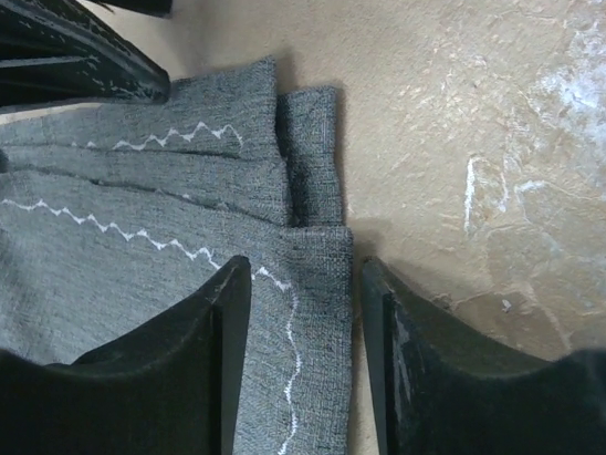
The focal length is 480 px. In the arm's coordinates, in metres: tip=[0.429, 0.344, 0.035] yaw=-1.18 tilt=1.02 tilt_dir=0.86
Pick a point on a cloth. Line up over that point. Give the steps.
Cloth: pixel (123, 212)
Going straight down, the gripper lands at: (316, 262)
Error right in the image ≈ -0.105 m
Error up in the image ≈ 0.015 m
Image right, in the arm's axes = (cos(yaw), sin(yaw)) = (cos(-1.18), sin(-1.18)) = (0.381, -0.925)
Image up, in the arm's axes = (-sin(yaw), cos(yaw)) = (0.925, 0.381)
Move = error right · image right + error up · image up = -0.105 · (0.381, -0.925) + 0.015 · (0.925, 0.381) = (-0.026, 0.103) m
Target = tip + move = (0.429, 0.344) + (-0.026, 0.103) = (0.403, 0.447) m
Distance to move = √((-0.026)² + 0.103²) = 0.106 m
Lined up before the move (within 0.02 m)? 0.106 ≥ 0.02, so no
